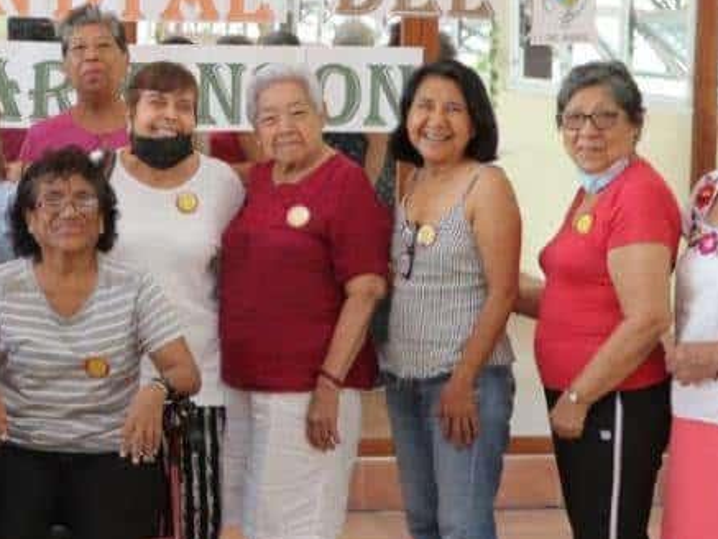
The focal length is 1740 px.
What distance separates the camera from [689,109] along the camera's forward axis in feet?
18.2

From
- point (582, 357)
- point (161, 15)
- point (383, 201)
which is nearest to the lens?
point (582, 357)

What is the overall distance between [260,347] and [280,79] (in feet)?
1.81

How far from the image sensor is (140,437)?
330 cm

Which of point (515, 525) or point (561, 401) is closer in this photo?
point (561, 401)

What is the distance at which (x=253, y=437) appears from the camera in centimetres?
368

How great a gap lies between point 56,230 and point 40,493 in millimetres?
505

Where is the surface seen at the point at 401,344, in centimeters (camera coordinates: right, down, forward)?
(9, 15, 364)

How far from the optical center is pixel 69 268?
3.31 metres

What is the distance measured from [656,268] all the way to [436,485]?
0.72 metres

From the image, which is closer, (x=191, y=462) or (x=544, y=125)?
(x=191, y=462)

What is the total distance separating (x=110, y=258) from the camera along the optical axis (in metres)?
3.42

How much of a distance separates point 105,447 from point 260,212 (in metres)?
0.59

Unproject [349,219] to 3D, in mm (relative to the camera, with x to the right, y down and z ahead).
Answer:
(-21, -102, 3551)

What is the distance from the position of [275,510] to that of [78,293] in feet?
2.28

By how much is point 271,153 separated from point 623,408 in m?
0.88

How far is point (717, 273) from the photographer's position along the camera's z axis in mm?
3333

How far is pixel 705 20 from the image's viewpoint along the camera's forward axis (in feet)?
18.1

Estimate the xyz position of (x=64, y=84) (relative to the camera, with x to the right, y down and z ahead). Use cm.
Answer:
(-83, -53, 489)

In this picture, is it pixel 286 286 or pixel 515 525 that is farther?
pixel 515 525

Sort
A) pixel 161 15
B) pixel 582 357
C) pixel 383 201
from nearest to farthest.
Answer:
1. pixel 582 357
2. pixel 383 201
3. pixel 161 15

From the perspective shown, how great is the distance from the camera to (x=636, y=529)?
3.40m

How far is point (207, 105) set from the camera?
16.4 ft
